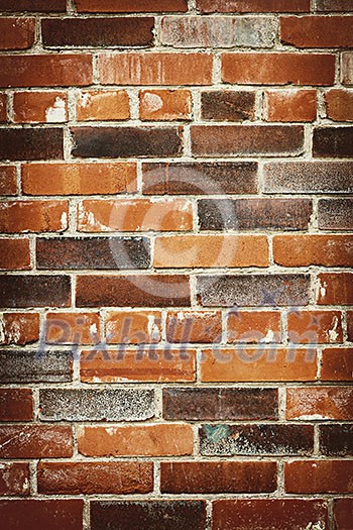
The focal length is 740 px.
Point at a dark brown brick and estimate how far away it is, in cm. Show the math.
Position in the image: (220, 404)
Endpoints: (163, 404), (277, 404)
Size in the image = 277 - 163 = 114 px
True size ≈ 20.5 cm
Distance = focal length × true size / size in the image = 740 × 20.5 / 114 = 133.1 cm
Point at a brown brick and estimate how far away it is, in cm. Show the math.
Position in the image: (95, 478)
Endpoints: (38, 478), (152, 478)
Size in the image = 152 - 38 = 114 px
True size ≈ 20.5 cm
Distance = focal length × true size / size in the image = 740 × 20.5 / 114 = 133.1 cm
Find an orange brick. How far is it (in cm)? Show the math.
Position in the image: (138, 365)
Endpoints: (81, 366), (195, 364)
Size in the image = √((195 - 81)² + (366 - 364)²) = 114 px
True size ≈ 20.5 cm
Distance = focal length × true size / size in the image = 740 × 20.5 / 114 = 133.1 cm
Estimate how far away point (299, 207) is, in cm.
133.5
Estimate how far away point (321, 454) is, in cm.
133.7
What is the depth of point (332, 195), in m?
1.34
